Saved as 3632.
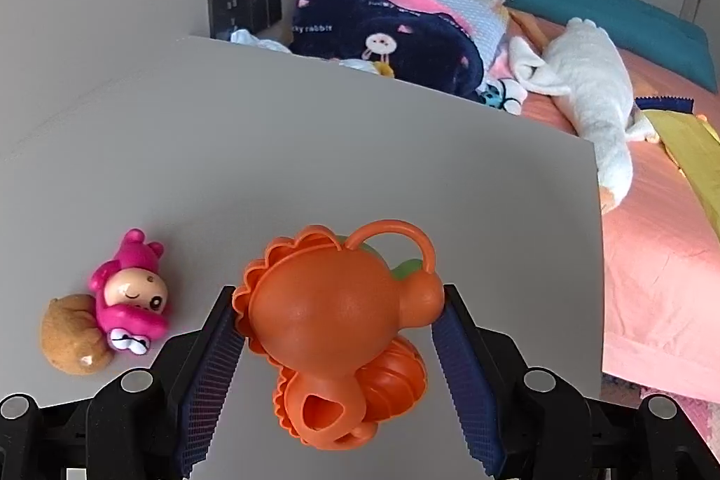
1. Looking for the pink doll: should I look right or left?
left
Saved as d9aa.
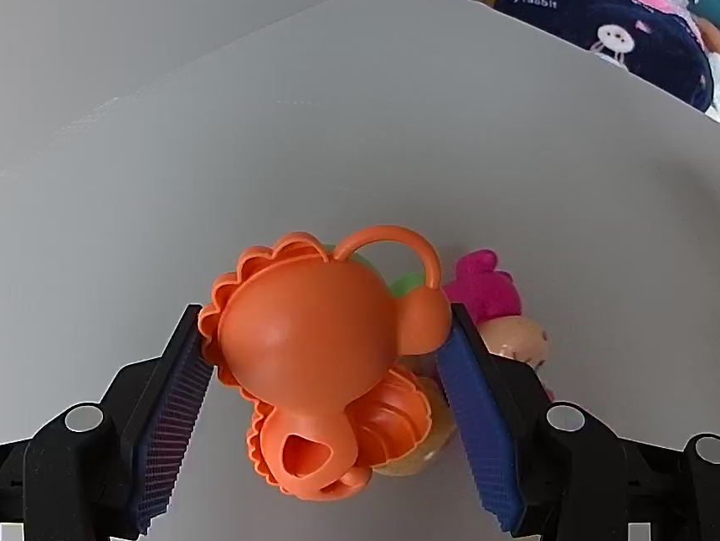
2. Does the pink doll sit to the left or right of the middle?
right
